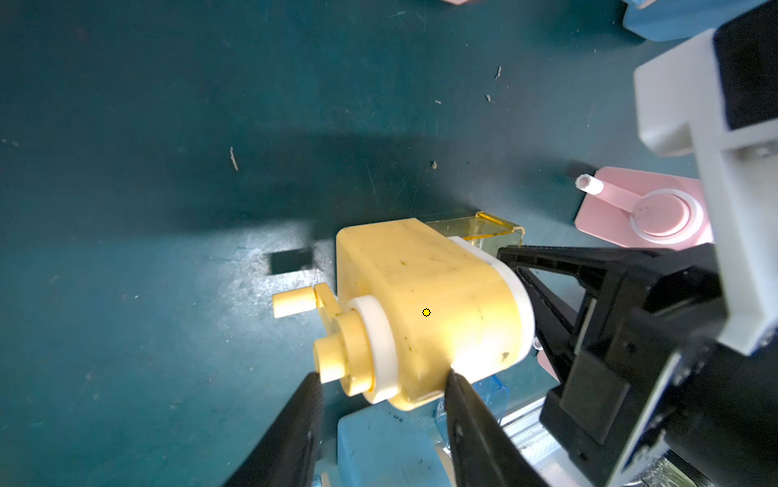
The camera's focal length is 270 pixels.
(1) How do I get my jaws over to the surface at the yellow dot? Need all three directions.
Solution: right by 1.3 cm / up by 2.7 cm / forward by 0.8 cm
